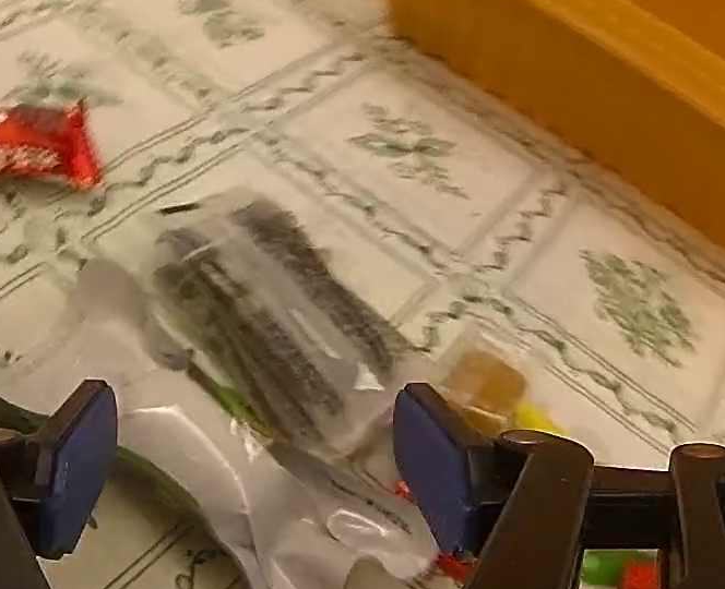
| estimated 3D distance, the silver packet near (311,515) to the dark snack pack near (273,313) | 6.1 cm. |
| nearer the camera, the silver packet near (311,515) or the dark snack pack near (273,313) | The silver packet. |
| Euclidean distance point (269,202) to point (456,157) | 9.6 cm. |
| how much farther point (456,157) is than point (454,527) | 20.3 cm. |
